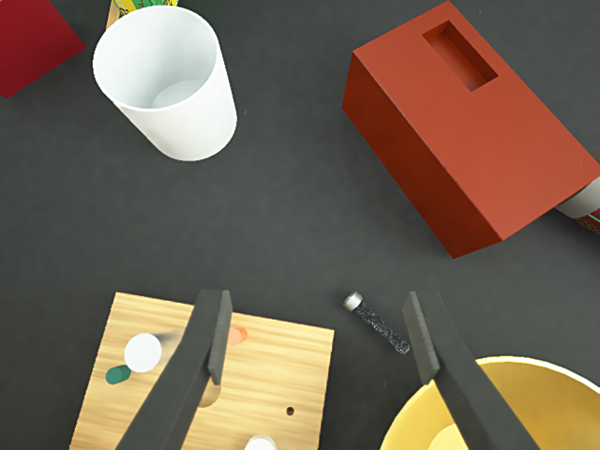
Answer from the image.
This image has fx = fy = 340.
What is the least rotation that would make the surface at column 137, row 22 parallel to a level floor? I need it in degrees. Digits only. 89
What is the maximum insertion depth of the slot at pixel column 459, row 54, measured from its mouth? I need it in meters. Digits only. 0.009
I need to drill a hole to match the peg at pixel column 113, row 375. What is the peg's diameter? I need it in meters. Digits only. 0.010
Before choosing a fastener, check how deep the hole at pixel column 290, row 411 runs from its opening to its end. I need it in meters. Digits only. 0.009
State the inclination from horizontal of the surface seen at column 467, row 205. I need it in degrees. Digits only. 89
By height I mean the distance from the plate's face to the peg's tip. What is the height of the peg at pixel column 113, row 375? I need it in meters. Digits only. 0.011
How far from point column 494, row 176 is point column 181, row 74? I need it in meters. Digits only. 0.234
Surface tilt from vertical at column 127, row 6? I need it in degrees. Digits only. 0
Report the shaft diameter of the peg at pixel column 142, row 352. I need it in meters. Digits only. 0.016
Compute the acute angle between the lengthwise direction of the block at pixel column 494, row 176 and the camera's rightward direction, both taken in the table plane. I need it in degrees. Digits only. 58
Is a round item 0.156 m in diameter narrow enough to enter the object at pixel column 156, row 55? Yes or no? no
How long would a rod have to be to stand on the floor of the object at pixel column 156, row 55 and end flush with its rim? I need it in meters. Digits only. 0.065
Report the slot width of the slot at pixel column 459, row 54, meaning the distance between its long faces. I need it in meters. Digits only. 0.022
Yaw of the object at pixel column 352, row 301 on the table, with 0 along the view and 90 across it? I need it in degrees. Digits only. 46
